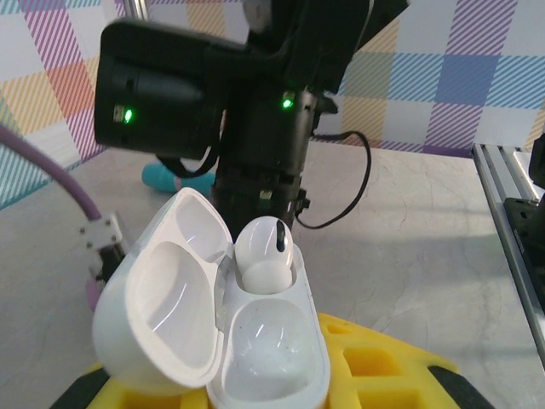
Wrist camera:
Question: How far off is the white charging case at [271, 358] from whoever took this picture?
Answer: The distance from the camera to the white charging case at [271, 358] is 2.5 inches.

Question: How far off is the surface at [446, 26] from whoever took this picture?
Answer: The distance from the camera to the surface at [446, 26] is 22.8 inches.

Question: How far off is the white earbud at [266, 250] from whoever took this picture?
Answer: The distance from the camera to the white earbud at [266, 250] is 3.2 inches.

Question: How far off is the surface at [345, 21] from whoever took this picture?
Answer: The distance from the camera to the surface at [345, 21] is 5.8 inches.

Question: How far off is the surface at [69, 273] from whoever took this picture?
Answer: The distance from the camera to the surface at [69, 273] is 15.6 inches.

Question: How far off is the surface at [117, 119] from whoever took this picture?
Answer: The distance from the camera to the surface at [117, 119] is 6.5 inches.

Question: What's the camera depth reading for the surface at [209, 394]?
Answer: The depth at the surface at [209, 394] is 2.2 inches.

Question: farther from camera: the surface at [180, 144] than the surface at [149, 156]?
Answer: no

